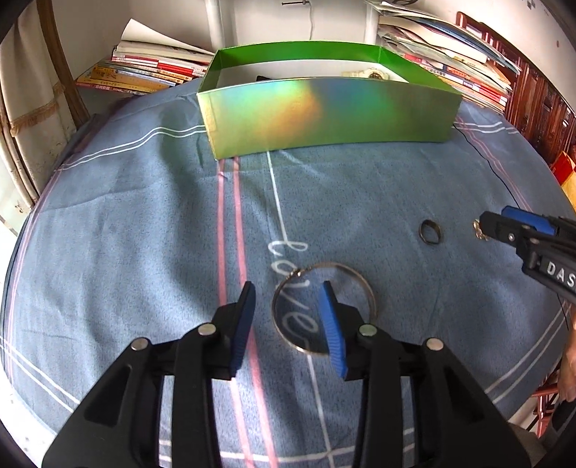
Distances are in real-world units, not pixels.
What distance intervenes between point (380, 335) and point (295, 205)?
0.118m

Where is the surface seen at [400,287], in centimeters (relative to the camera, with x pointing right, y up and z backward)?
(7.3, -3.5, -13.3)

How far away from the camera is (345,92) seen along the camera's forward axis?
0.160m

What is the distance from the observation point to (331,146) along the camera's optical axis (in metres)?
0.211

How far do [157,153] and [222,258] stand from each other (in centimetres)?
15.5

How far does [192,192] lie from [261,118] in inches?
3.38

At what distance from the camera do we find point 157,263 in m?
0.144

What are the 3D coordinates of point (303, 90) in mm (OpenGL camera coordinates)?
(13, 114, -156)

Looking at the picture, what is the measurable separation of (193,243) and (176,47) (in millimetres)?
402

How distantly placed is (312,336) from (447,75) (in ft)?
1.722

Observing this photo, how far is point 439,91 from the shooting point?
158mm

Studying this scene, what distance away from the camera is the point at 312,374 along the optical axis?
107mm

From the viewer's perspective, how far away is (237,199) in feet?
0.574

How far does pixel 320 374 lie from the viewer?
0.351ft

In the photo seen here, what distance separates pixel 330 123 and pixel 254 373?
20.2 centimetres

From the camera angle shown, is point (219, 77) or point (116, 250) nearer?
point (116, 250)

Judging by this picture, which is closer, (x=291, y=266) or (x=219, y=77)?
(x=291, y=266)

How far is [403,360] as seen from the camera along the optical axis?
6.5cm

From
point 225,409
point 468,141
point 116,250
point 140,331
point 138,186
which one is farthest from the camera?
point 468,141

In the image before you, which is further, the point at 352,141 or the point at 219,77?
the point at 219,77

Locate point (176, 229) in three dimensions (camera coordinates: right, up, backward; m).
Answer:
(-0.085, 0.003, -0.160)

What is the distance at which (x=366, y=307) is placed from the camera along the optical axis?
12.7cm

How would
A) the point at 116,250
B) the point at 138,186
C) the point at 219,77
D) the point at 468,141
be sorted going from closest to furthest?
the point at 116,250 → the point at 138,186 → the point at 468,141 → the point at 219,77
